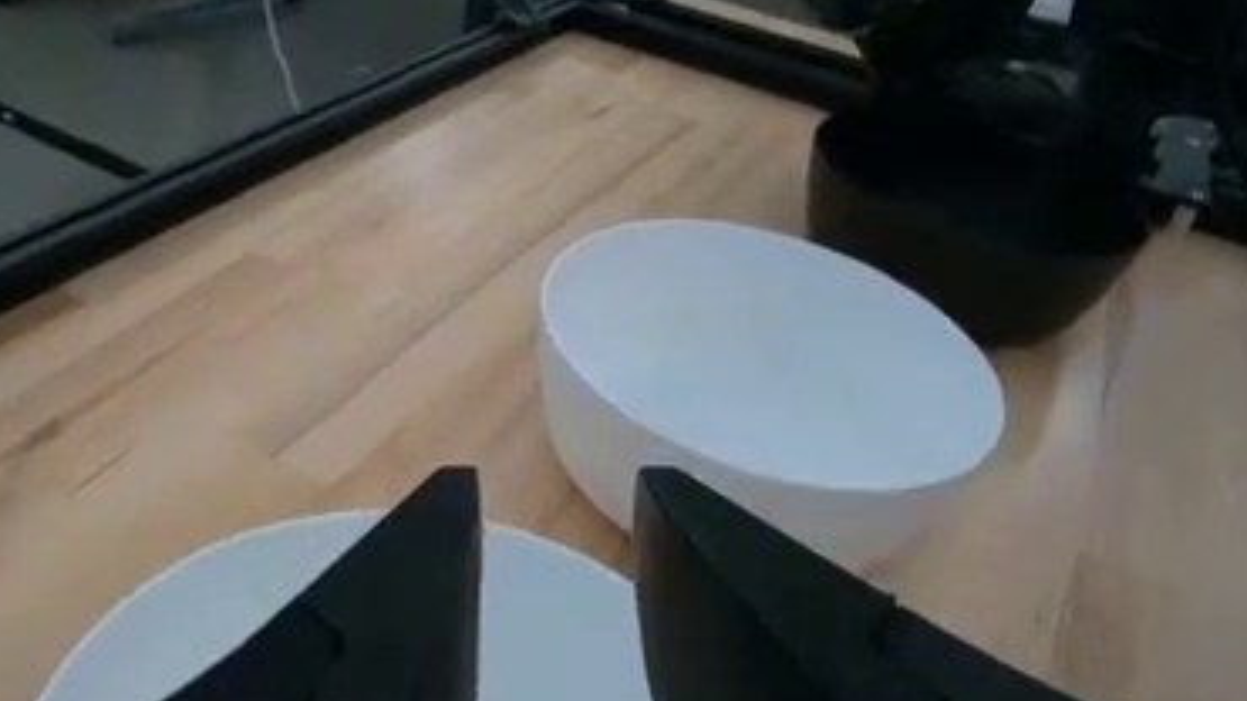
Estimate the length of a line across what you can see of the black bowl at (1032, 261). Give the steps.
Actual size ≈ 14.2 cm
Edges: (808, 192), (1122, 270)
Size in pixels = sqrt((1122 - 808)^2 + (270 - 192)^2) = 324 px
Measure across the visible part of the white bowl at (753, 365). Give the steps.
Actual size ≈ 14.9 cm
Edges: (542, 352), (997, 429)
Size in pixels = sqrt((997 - 542)^2 + (429 - 352)^2) = 461 px
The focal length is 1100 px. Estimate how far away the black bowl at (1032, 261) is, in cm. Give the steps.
Distance from the camera = focal length * actual size / size in pixels = 1100 * 14.2 / 324 = 48.2 cm
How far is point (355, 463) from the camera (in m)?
0.38
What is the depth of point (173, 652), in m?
0.24
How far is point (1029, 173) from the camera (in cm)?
56.8
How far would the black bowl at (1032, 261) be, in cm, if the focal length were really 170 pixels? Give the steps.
Distance from the camera = focal length * actual size / size in pixels = 170 * 14.2 / 324 = 7.5 cm
